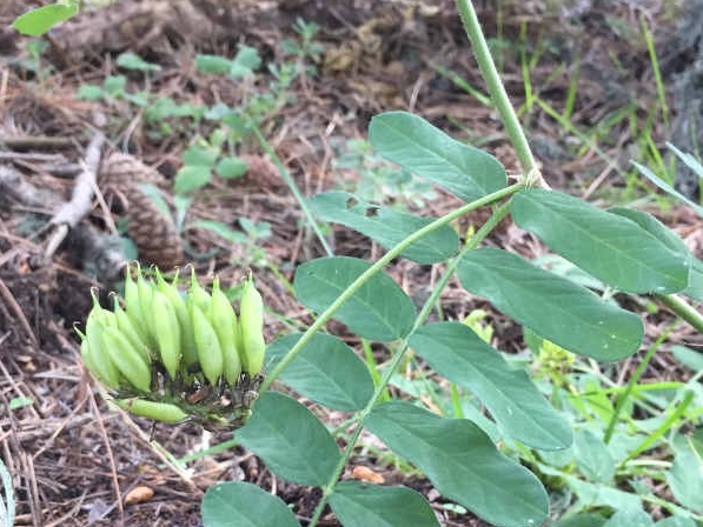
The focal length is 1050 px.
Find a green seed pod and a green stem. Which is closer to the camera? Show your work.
Green seed pod: pixel (226, 333), depth ≈ 15.1 cm
Green stem: pixel (488, 64), depth ≈ 18.3 cm
Depths: 15.1 < 18.3
Closer: green seed pod
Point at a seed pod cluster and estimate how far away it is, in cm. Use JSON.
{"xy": [178, 351], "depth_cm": 15.0}
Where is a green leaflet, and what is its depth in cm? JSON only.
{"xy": [552, 306], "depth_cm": 16.6}
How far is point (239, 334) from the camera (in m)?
0.154
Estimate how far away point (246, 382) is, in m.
0.156
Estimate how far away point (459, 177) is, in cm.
18.3
